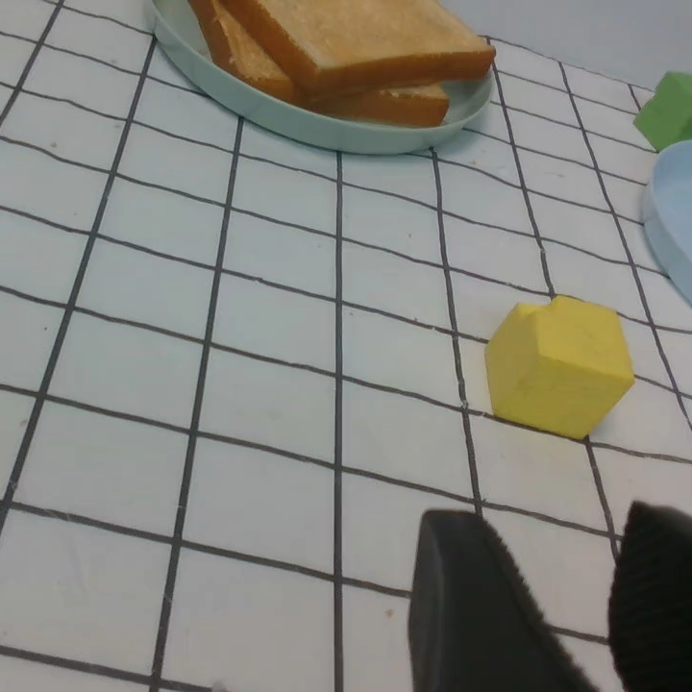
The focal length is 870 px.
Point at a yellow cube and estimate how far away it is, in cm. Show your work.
Pixel: (558, 365)
Opposite edges: (487, 343), (631, 385)
Size in the image = √((631 - 487)² + (385 - 343)²) = 150 px
True size ≈ 5.2 cm
Depth = focal length · true size / size in the image = 870 · 5.2 / 150 = 30.2 cm
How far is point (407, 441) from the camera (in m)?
0.299
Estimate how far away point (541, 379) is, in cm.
29.9
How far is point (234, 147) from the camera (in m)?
0.397
